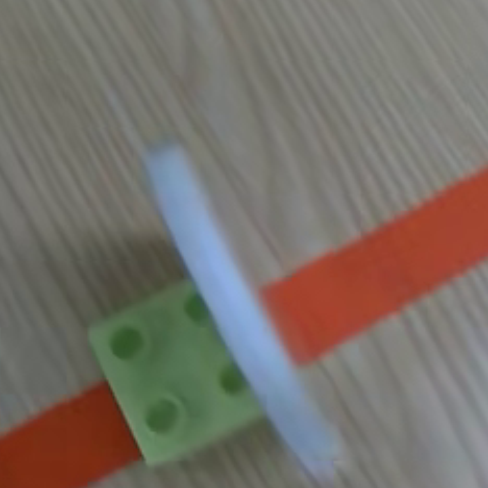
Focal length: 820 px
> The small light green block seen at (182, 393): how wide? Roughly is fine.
1 in
